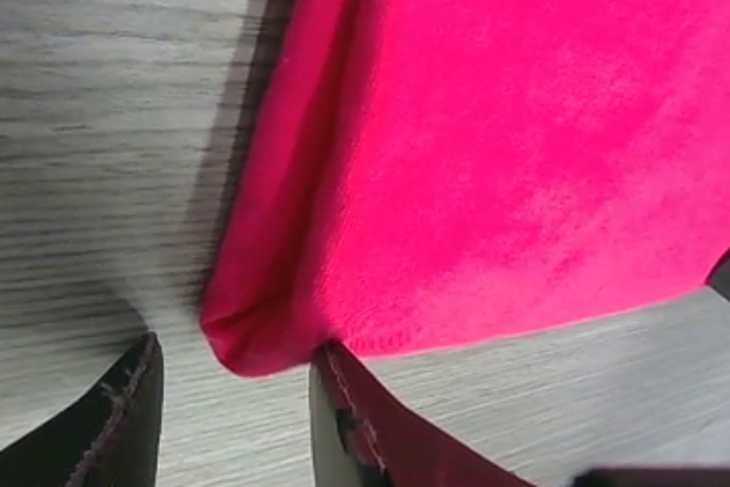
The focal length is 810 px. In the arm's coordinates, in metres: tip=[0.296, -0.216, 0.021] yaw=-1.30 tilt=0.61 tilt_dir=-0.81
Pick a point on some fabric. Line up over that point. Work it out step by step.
Fabric: pixel (598, 31)
Spot straight below the gripper: (227, 337)
Error right in the picture ≈ 0.081 m
Error up in the picture ≈ 0.047 m
Picture right, in the arm's axes = (cos(yaw), sin(yaw)) = (cos(-1.30), sin(-1.30)) = (0.267, -0.964)
Picture up, in the arm's axes = (-sin(yaw), cos(yaw)) = (0.964, 0.267)
Move = error right * picture right + error up * picture up = 0.081 * (0.267, -0.964) + 0.047 * (0.964, 0.267) = (0.067, -0.066) m
Target = tip + move = (0.296, -0.216) + (0.067, -0.066) = (0.363, -0.282) m
Length of the move = sqrt(0.067^2 + (-0.066)^2) = 0.094 m
Lined up to begin with (within 0.02 m)? 0.094 >= 0.02, so no
